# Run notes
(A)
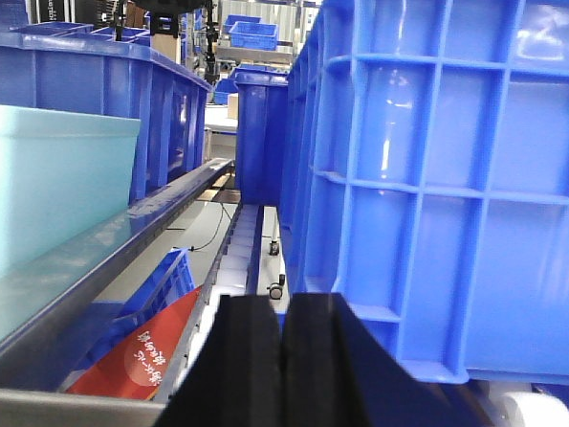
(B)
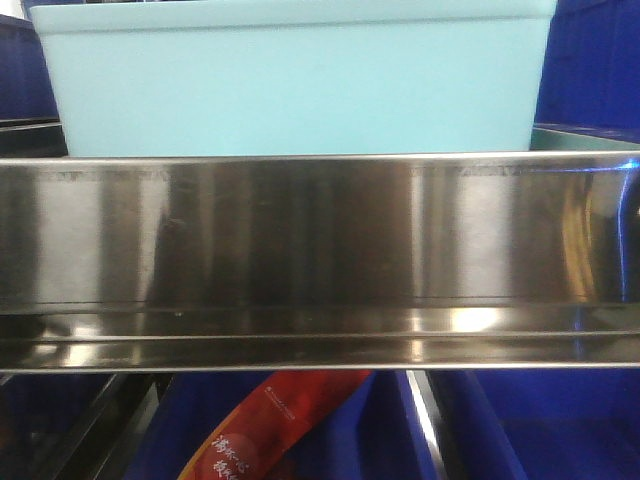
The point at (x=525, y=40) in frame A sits 7 in from the camera.
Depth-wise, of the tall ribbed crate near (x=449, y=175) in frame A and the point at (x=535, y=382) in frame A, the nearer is the tall ribbed crate near (x=449, y=175) in frame A.
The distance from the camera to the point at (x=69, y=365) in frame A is 11 in.
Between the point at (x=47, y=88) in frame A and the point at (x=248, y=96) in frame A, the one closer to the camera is the point at (x=47, y=88) in frame A.
